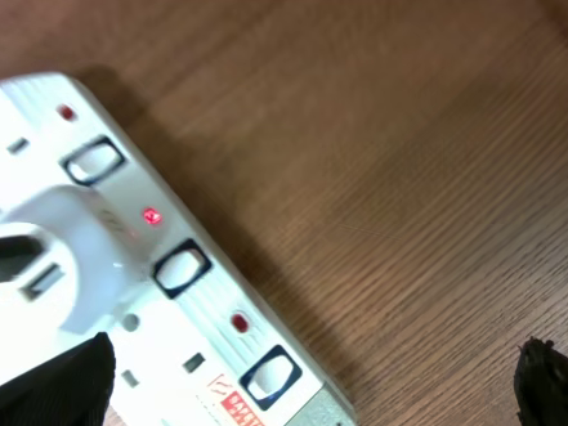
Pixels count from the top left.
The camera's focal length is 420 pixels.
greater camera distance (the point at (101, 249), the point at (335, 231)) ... The point at (335, 231).
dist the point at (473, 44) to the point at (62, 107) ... 7.0 inches.
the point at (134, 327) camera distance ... 6.4 inches.
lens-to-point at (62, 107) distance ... 6.9 inches.
